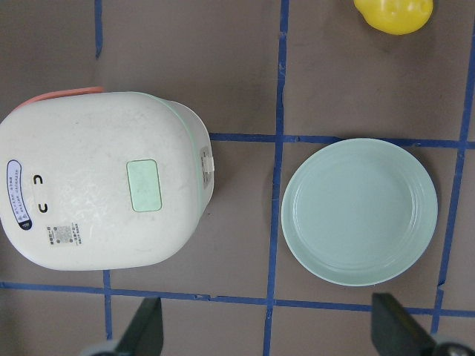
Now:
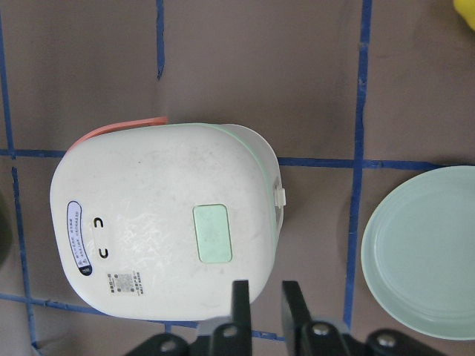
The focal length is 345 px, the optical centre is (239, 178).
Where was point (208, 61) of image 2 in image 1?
[145, 43]
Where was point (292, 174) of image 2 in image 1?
[222, 148]
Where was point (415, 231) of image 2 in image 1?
[326, 196]
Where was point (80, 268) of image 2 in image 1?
[20, 223]
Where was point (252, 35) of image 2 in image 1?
[185, 20]
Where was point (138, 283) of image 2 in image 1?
[76, 234]
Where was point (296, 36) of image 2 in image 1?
[225, 23]
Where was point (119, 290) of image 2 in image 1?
[58, 241]
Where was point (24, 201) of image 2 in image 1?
out of view
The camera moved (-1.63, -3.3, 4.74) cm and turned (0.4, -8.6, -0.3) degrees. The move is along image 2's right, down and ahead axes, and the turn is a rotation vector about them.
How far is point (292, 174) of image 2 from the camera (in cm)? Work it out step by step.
In image 1: (222, 148)
Lens distortion: small
Corrected for the turn = (222, 148) rotated by (-0.4, 8.6, 0.3) degrees = (274, 150)
Parallax in y = 150 − 174 = -24 px
Pixels from centre = 150 − 178 = -28 px
Depth = (focal length × move down − pixels from centre × move ahead) ÷ parallax = (345 × (-3.3) − (-28) × 4.74) ÷ (-24) = (-1138.5 − (-132.72)) ÷ (-24) = -1005.78 ÷ (-24) = 41.9 cm
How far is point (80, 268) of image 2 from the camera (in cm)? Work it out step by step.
In image 1: (20, 223)
Lens distortion: small
Corrected for the turn = (20, 223) rotated by (-0.4, 8.6, 0.3) degrees = (86, 221)
Parallax in y = 221 − 268 = -47 px
Pixels from centre = 221 − 178 = 43 px
Depth = (focal length × move down − pixels from centre × move ahead) ÷ parallax = (345 × (-3.3) − 43 × 4.74) ÷ (-47) = (-1138.5 − 203.82) ÷ (-47) = -1342.32 ÷ (-47) = 28.6 cm
